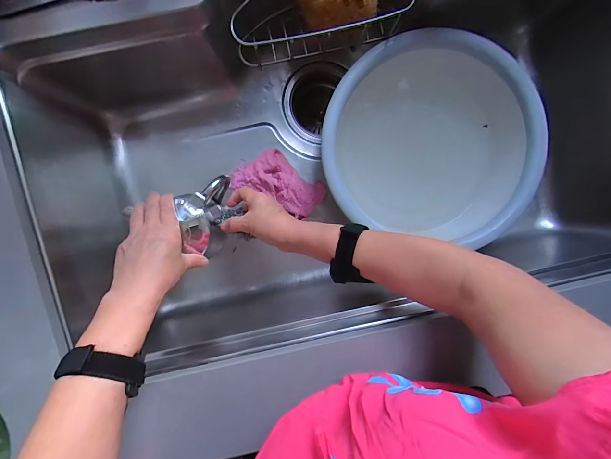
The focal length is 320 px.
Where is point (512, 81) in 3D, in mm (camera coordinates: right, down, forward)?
(314, -225, 487)

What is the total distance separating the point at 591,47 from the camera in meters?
0.505

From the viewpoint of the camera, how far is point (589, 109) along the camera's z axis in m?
0.552

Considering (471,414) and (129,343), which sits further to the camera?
(129,343)

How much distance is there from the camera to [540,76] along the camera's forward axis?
0.630 m

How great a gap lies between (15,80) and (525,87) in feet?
2.190

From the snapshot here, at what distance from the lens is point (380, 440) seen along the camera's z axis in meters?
0.206

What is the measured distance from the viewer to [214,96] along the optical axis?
58.1cm

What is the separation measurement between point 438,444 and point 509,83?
0.516m

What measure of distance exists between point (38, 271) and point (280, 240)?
26.9cm

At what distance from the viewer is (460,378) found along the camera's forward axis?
1.220 ft

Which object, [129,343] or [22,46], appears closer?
[129,343]

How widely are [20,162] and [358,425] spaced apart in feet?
1.428

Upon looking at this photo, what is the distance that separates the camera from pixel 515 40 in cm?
55.9

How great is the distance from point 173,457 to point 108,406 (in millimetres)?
265

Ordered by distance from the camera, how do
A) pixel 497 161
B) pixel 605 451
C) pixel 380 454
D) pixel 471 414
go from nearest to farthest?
pixel 605 451
pixel 380 454
pixel 471 414
pixel 497 161

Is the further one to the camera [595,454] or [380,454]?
[380,454]

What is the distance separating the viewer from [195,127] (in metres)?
0.564

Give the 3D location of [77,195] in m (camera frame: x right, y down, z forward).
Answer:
(-0.310, -0.047, 0.446)

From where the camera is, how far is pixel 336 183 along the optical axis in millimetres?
465

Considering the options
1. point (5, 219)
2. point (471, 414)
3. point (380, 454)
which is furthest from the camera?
point (5, 219)

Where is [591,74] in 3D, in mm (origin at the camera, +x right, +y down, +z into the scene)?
(470, -254, 526)

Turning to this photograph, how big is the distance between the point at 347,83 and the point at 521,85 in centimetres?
26.3
